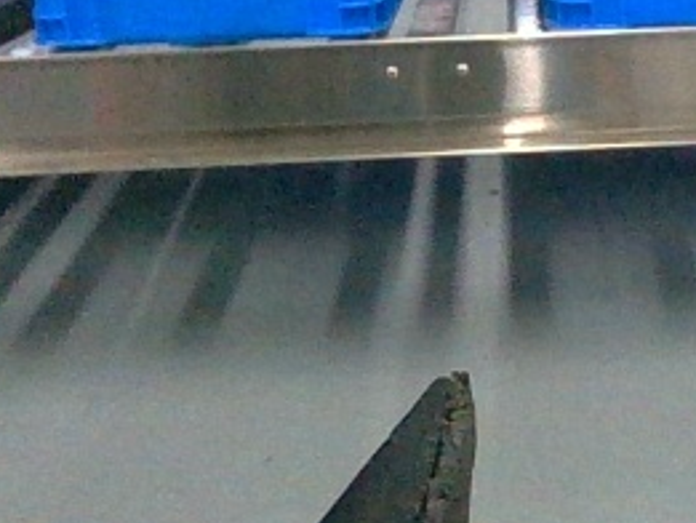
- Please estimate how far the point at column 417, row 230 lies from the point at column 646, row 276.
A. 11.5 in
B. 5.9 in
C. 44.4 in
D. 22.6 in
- A
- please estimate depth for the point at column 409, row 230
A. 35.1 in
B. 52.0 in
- B
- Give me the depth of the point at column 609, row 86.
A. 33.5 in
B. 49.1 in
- A
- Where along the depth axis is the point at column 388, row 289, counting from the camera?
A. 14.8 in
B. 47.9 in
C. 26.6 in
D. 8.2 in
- B
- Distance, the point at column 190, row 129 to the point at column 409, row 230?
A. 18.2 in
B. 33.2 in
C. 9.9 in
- A
